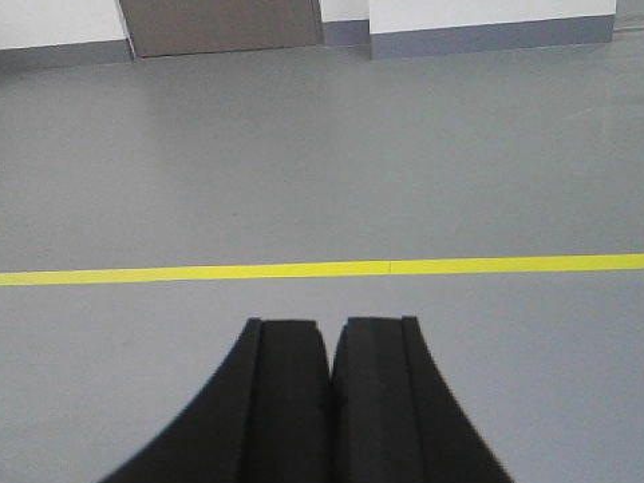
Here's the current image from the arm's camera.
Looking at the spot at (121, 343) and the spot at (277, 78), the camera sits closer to the spot at (121, 343).
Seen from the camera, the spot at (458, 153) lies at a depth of 198cm.
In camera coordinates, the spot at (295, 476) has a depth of 10cm.
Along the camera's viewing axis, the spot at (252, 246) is 173cm out.
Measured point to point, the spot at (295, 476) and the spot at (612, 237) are 162cm apart.
